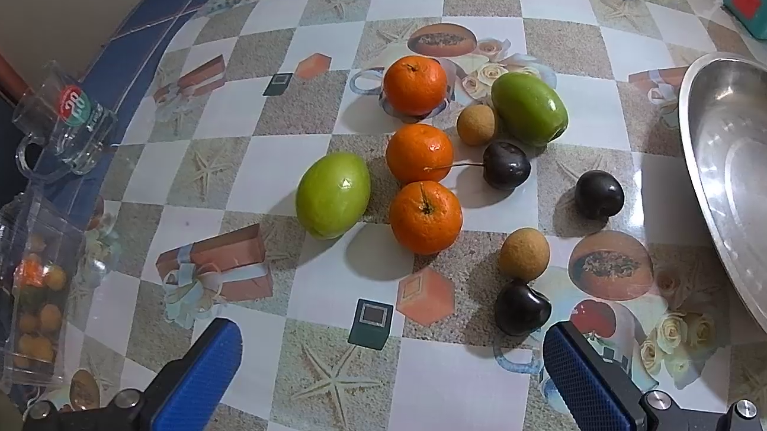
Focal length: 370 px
If I stand where the camera is, which way do I move my hand to go from the green fruit at 331,199 to the tan round fruit at 526,253, right or left?
Answer: right
The gripper is over the green fruit at 331,199 and must go to the tan round fruit at 526,253. Which way across the image should it move, left or right?
Answer: right
